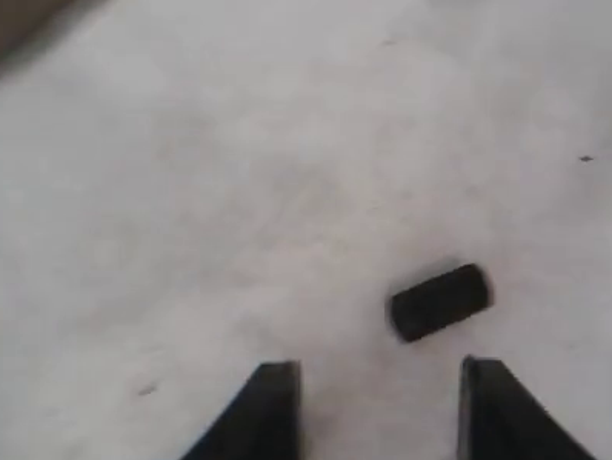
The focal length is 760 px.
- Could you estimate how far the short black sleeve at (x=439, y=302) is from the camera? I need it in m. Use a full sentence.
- The distance from the camera to the short black sleeve at (x=439, y=302) is 0.268m.
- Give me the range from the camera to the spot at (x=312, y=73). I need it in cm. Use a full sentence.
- Looking through the camera, the spot at (x=312, y=73) is about 29.0cm away.
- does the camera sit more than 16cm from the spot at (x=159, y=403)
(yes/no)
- yes
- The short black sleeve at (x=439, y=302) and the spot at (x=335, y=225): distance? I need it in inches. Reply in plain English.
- Straight-line distance, the short black sleeve at (x=439, y=302) to the spot at (x=335, y=225): 1.9in.
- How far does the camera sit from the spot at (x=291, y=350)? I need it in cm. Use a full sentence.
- The depth of the spot at (x=291, y=350) is 27.0cm.
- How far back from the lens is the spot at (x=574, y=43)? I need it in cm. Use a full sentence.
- Along the camera's viewing axis, the spot at (x=574, y=43) is 31.6cm out.
